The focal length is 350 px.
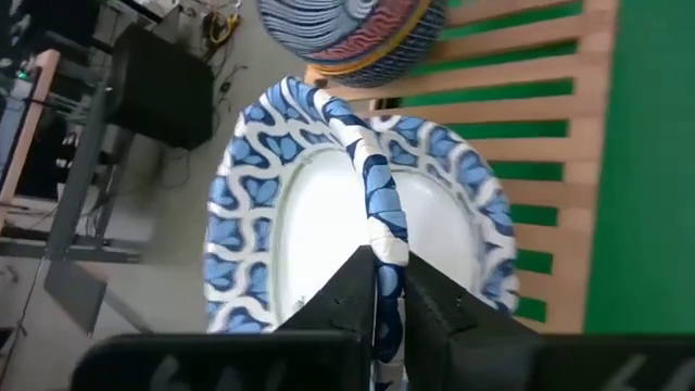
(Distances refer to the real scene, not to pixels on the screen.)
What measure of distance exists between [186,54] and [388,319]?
2.300m

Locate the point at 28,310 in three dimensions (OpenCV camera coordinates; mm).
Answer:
(-2941, 1013, 3185)

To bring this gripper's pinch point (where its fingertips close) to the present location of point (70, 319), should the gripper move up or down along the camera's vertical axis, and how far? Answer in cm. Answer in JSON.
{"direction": "down", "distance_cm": 89.6}

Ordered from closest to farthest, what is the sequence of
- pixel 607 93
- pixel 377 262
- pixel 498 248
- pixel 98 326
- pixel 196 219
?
pixel 377 262 → pixel 498 248 → pixel 607 93 → pixel 196 219 → pixel 98 326

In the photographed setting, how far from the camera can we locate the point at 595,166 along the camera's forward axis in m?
0.191

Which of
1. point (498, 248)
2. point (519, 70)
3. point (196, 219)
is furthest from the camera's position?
point (196, 219)

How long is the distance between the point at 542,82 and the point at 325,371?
0.239m

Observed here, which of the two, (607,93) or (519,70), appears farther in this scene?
(519,70)

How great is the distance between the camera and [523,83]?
8.86 inches

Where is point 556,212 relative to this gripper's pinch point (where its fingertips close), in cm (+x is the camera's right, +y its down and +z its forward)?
(10.7, -1.2, 8.9)

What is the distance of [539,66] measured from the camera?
220 mm

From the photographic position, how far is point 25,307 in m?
3.236

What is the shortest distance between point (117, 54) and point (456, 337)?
228.5cm

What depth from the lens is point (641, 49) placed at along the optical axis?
206mm

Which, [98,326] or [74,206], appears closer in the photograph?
[74,206]

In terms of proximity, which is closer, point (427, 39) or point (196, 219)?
point (427, 39)

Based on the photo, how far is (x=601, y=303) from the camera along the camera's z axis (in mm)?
189

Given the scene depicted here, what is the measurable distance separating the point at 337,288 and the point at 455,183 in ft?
0.450

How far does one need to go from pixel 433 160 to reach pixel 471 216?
0.139 ft

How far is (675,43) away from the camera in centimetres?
19.7

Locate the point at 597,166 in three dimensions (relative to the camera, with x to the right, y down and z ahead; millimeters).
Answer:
(136, -18, 191)

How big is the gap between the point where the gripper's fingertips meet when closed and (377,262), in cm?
1.7

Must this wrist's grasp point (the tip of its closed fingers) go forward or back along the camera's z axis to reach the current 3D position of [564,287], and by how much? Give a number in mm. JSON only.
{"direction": "forward", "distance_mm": 78}

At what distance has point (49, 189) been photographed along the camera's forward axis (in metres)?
2.016

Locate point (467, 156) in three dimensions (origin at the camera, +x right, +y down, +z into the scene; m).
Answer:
(0.061, -0.022, 0.185)

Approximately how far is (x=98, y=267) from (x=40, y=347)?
3.382ft

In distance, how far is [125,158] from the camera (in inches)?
90.36
